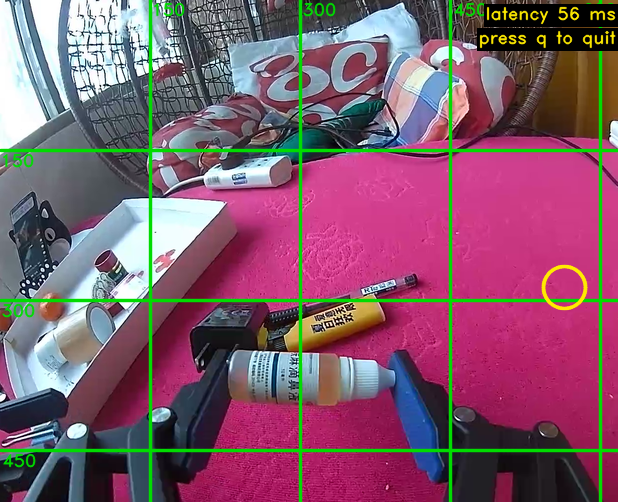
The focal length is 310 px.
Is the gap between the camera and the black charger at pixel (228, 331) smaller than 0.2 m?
yes

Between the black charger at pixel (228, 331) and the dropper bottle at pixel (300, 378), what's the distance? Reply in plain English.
In the real scene, the black charger at pixel (228, 331) and the dropper bottle at pixel (300, 378) are separated by 0.038 m, point to point.

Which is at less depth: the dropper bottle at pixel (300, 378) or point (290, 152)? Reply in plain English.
Looking at the dropper bottle at pixel (300, 378) and point (290, 152), the camera sits closer to the dropper bottle at pixel (300, 378).

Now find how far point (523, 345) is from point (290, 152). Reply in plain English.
The distance separating point (290, 152) and point (523, 345) is roughly 0.455 m.

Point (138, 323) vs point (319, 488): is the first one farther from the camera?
yes

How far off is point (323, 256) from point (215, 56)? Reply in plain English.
Between point (215, 56) and point (323, 256), the distance is 0.870 m.

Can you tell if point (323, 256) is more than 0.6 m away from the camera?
no

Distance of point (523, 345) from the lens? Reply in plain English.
The distance between the camera and point (523, 345) comes out to 0.149 m.

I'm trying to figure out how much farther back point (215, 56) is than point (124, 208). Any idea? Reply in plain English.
The depth of point (215, 56) exceeds that of point (124, 208) by 0.361 m.

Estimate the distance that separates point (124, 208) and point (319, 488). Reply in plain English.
The direct distance between point (124, 208) and point (319, 488) works out to 0.475 m.

